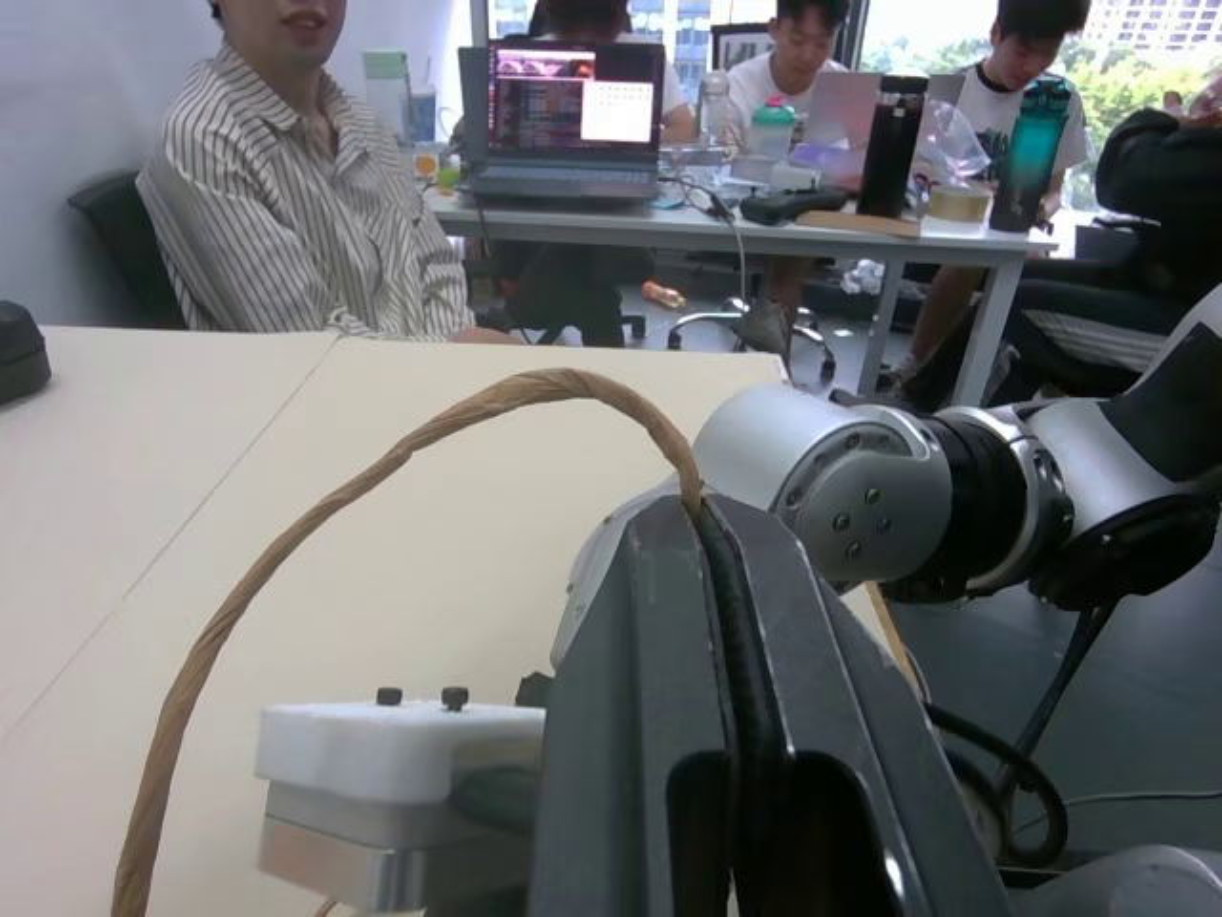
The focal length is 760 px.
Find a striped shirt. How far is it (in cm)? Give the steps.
Pixel: (316, 201)
Edges: (138, 184), (418, 195)
Size in the image = sqrt((418 - 138)^2 + (195 - 184)^2) = 280 px
Real size ≈ 32.4 cm
Distance = focal length * real size / size in the image = 760 * 32.4 / 280 = 87.9 cm
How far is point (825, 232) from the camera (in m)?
1.04
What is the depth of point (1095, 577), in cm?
26.6
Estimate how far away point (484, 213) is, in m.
1.09
